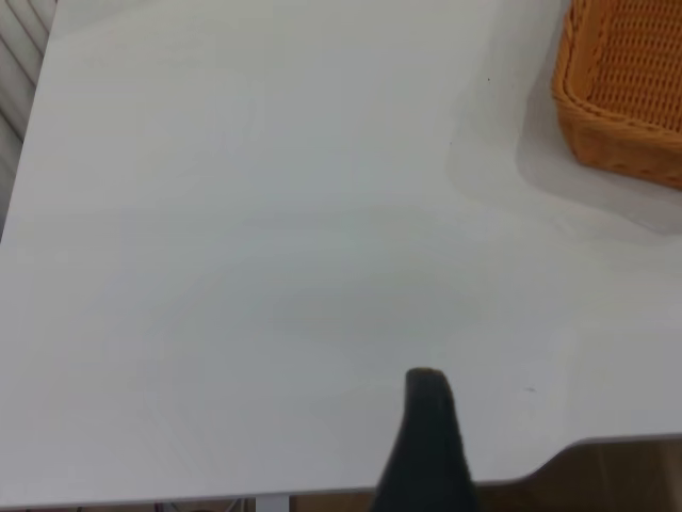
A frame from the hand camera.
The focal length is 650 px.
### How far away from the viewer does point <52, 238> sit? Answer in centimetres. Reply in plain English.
The camera is 55.7 cm from point <52, 238>.

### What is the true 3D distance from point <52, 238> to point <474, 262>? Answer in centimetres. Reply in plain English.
Straight line: 35.4 cm.

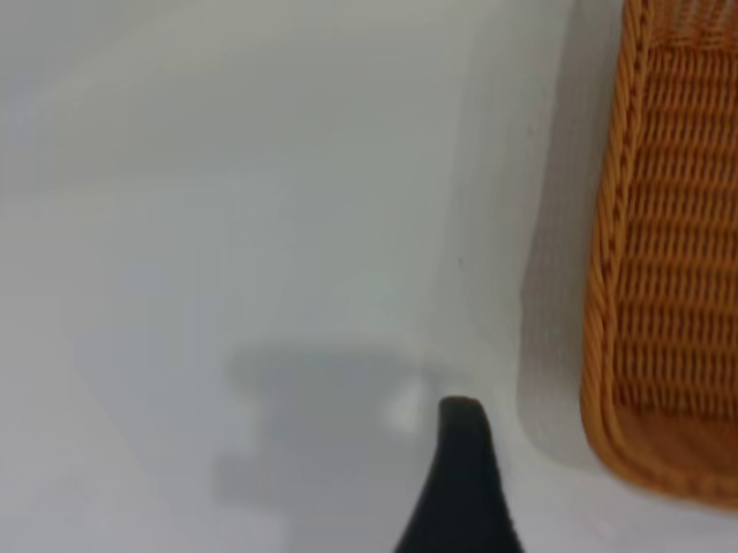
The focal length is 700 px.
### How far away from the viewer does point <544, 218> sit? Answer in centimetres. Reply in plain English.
The camera is 43.2 cm from point <544, 218>.

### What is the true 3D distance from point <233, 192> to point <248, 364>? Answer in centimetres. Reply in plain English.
Straight line: 10.6 cm.

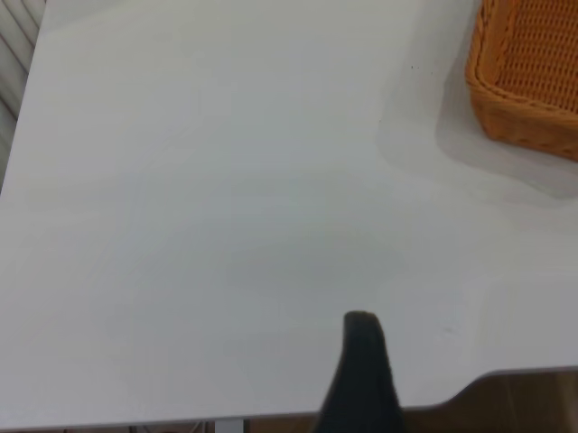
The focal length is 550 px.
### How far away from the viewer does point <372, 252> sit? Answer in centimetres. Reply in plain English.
The camera is 51.7 cm from point <372, 252>.

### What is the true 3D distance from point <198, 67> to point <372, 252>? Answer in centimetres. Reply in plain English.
Straight line: 29.4 cm.

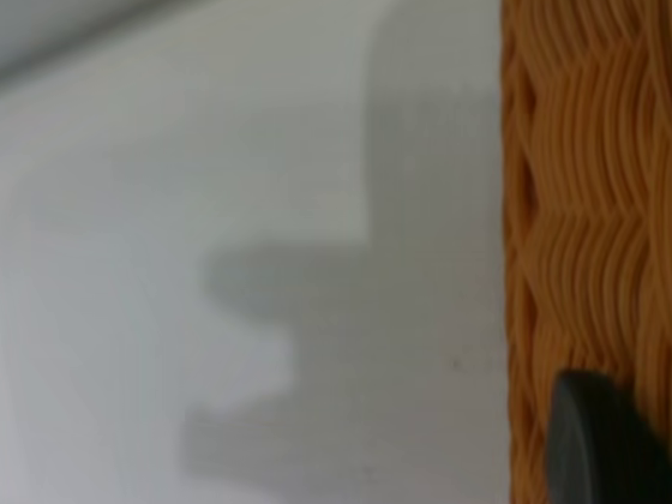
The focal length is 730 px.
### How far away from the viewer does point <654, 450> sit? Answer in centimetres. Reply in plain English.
The camera is 10.0 cm from point <654, 450>.

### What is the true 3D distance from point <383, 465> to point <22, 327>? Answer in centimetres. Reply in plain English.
Straight line: 16.1 cm.

